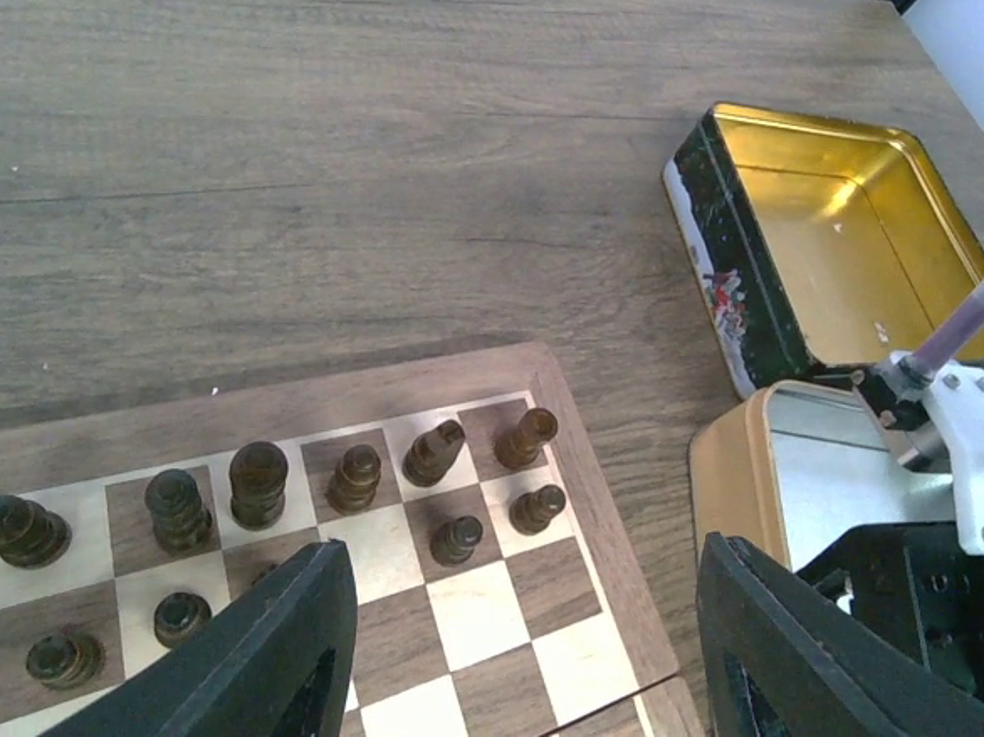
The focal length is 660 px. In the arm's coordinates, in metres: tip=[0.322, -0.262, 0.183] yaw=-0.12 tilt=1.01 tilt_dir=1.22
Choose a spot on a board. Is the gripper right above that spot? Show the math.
Board: pixel (529, 637)
Going straight down, the gripper lands at: (375, 661)
Gap right in the image ~ 0.053 m
Gap up in the image ~ 0.009 m
Image right, in the arm's axes = (cos(yaw), sin(yaw)) = (cos(-0.12), sin(-0.12)) = (0.993, -0.120)
Image up, in the arm's axes = (-sin(yaw), cos(yaw)) = (0.120, 0.993)
Move = gap right * image right + gap up * image up = 0.053 * (0.993, -0.120) + 0.009 * (0.120, 0.993) = (0.054, 0.003) m
New position = tip + move = (0.322, -0.262) + (0.054, 0.003) = (0.376, -0.259) m
Length of the move = sqrt(0.054**2 + 0.003**2) = 0.054 m
Lined up (within 0.02 m)? 0.054 >= 0.02, so no
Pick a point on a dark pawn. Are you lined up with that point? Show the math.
Dark pawn: pixel (257, 467)
Going straight down, the gripper lands at: (375, 661)
Gap right in the image ~ -0.044 m
Gap up in the image ~ 0.043 m
Image right, in the arm's axes = (cos(yaw), sin(yaw)) = (cos(-0.12), sin(-0.12)) = (0.993, -0.120)
Image up, in the arm's axes = (-sin(yaw), cos(yaw)) = (0.120, 0.993)
Move = gap right * image right + gap up * image up = -0.044 * (0.993, -0.120) + 0.043 * (0.120, 0.993) = (-0.039, 0.048) m
New position = tip + move = (0.322, -0.262) + (-0.039, 0.048) = (0.283, -0.214) m
Length of the move = sqrt((-0.039)**2 + 0.048**2) = 0.062 m
Lined up (within 0.02 m)? 0.062 >= 0.02, so no
